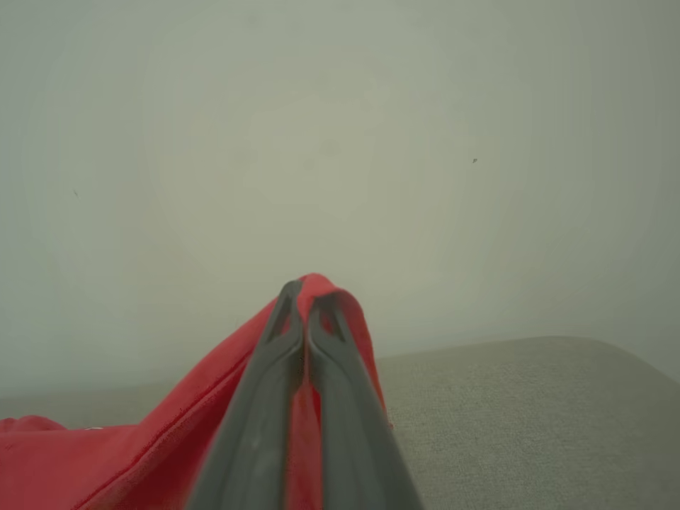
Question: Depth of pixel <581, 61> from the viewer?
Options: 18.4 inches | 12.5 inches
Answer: 18.4 inches

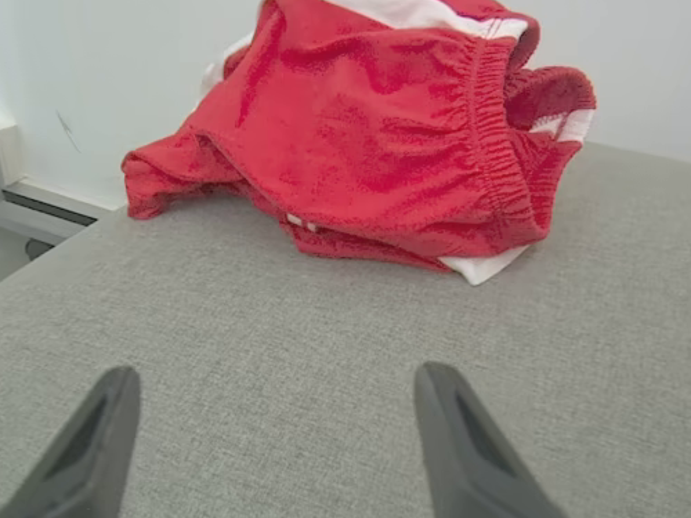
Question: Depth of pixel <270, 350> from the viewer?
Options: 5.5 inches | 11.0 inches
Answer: 11.0 inches

